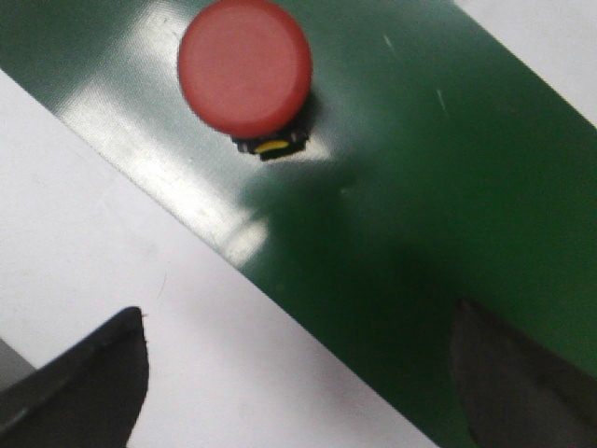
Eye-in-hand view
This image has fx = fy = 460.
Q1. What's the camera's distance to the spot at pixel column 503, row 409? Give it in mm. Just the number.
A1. 91

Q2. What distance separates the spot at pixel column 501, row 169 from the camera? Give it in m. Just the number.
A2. 0.201

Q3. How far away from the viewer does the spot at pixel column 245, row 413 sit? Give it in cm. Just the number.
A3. 28.7

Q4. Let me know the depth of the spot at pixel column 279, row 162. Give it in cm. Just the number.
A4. 20.4

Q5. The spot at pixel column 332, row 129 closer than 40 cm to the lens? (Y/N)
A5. Y

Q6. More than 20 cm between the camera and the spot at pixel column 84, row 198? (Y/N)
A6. Y

